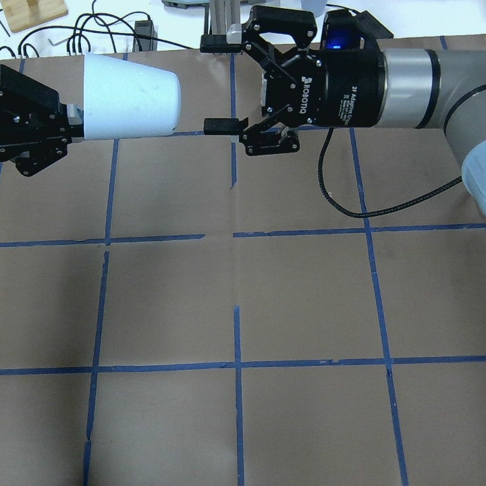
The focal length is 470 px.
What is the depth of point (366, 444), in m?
0.72
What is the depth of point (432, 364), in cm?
76.8
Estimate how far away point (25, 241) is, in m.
0.90
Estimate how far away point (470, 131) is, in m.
0.40
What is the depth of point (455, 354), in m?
0.77
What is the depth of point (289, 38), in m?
0.42
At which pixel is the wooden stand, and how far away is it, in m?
(19, 15), 1.260 m
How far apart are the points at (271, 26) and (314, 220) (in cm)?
51.7
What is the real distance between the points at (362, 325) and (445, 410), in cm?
17.7
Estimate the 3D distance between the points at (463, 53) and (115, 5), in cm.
109.2
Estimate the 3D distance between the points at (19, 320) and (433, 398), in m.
0.71
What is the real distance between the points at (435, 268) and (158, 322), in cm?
49.8
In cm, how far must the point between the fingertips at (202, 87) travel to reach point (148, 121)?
7.8
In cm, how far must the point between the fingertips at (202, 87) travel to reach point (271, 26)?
9.3
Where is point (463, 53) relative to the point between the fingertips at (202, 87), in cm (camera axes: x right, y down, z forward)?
24.7, -2.3, -2.8
